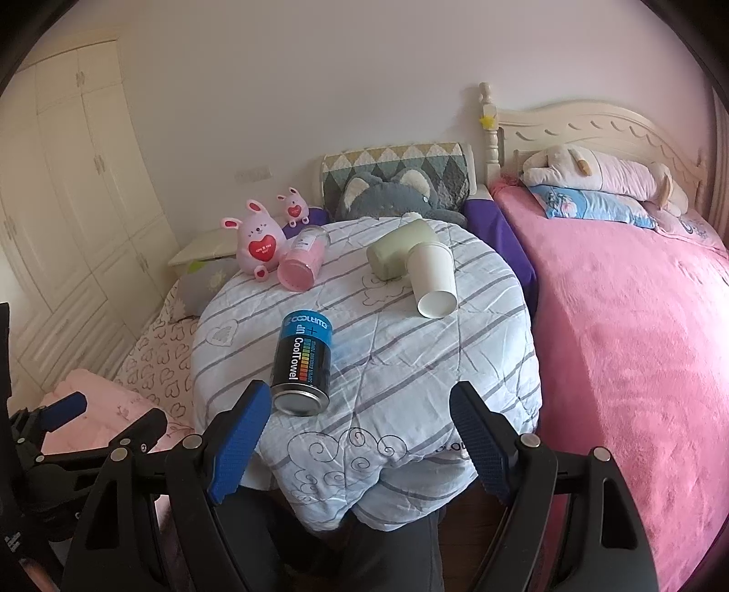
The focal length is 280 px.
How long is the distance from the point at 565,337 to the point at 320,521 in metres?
0.595

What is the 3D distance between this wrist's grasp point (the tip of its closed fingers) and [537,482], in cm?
8.9

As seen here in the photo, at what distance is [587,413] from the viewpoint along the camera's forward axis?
0.359m

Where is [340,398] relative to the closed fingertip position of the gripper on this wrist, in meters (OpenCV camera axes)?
(-0.022, 0.057, 0.168)

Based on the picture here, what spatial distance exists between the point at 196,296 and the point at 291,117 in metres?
1.044

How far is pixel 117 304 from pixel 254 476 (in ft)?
5.888

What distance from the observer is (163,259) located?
1779mm

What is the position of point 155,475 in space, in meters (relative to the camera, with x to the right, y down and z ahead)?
(-0.066, 0.053, 0.061)

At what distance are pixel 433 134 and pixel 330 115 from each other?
1.687 ft

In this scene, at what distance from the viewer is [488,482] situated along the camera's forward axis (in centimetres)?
7.3

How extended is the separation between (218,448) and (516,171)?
1.470 m

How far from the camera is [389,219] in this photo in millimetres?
646

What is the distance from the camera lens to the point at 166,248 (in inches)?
70.53

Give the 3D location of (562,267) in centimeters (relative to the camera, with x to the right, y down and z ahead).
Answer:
(55.7, -12.4, 61.8)

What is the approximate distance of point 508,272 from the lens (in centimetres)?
41.9

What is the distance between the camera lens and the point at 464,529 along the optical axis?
0.519m

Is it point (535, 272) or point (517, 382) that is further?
point (535, 272)

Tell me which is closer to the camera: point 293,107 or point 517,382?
point 517,382

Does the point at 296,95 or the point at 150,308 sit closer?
the point at 296,95

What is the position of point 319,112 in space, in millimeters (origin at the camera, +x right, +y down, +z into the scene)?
(-199, -1000, 1137)

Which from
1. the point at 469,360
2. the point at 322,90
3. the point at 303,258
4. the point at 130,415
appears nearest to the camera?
the point at 469,360

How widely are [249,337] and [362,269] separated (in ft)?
0.732

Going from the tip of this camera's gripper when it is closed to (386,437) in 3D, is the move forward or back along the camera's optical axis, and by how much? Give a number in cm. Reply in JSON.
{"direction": "forward", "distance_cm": 12.7}

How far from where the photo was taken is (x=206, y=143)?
51.91 inches

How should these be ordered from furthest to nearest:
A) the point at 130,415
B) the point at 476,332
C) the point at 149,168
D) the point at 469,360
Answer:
the point at 149,168 > the point at 130,415 > the point at 476,332 > the point at 469,360

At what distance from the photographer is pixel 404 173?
1.034m

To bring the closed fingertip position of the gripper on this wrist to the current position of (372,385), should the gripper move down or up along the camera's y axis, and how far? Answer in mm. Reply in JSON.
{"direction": "down", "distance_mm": 44}
